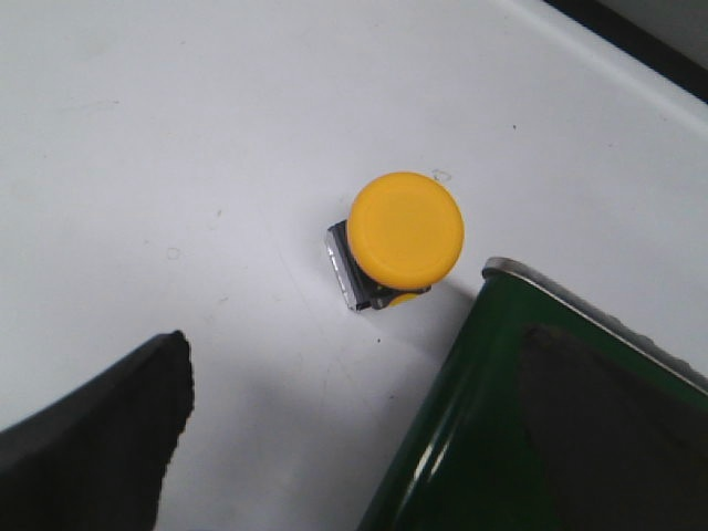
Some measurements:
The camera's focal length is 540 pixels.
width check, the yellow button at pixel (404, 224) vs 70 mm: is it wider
No
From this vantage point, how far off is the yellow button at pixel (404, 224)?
The camera is 0.172 m from the yellow button at pixel (404, 224).
